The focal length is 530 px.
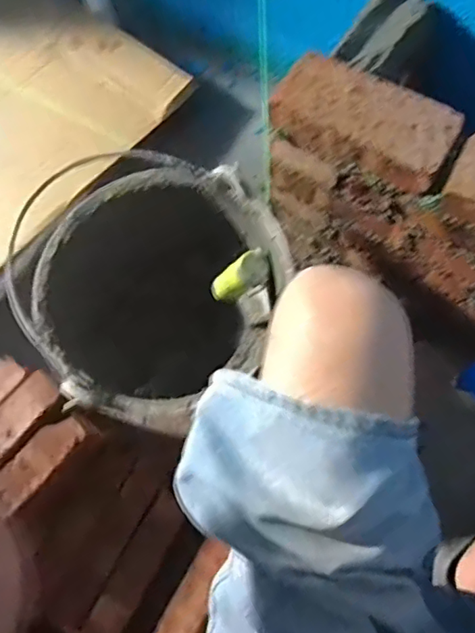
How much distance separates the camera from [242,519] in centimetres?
36.1

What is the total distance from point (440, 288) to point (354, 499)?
0.49 m

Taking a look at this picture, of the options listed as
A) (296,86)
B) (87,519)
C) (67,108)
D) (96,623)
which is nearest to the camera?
(296,86)

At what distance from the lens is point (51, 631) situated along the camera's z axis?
0.70 meters

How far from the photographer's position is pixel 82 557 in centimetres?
74.6

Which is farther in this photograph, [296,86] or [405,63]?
[405,63]

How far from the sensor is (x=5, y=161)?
90.8 cm

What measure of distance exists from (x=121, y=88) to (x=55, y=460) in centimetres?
67.0

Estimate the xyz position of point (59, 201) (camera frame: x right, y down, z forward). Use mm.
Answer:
(-279, -182, 853)

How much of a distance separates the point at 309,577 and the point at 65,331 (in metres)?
0.58

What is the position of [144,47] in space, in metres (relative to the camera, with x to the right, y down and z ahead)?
(-0.175, -0.512, 1.000)

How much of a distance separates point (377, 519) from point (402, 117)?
0.45 meters

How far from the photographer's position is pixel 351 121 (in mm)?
593

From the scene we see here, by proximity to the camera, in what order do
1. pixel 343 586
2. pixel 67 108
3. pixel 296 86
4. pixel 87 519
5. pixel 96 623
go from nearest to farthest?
pixel 343 586 → pixel 296 86 → pixel 96 623 → pixel 87 519 → pixel 67 108

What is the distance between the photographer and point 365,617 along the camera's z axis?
0.35 m

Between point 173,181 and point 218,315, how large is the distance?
0.23 m

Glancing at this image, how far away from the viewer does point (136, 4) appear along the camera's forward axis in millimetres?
986

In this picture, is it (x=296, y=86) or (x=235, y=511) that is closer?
(x=235, y=511)

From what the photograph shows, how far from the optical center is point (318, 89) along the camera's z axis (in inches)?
24.06

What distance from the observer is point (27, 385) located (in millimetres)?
684

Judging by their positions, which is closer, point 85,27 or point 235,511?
point 235,511

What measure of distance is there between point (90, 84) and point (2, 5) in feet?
0.97

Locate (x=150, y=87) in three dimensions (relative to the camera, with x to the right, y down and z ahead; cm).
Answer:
(-16.0, -42.2, 97.2)
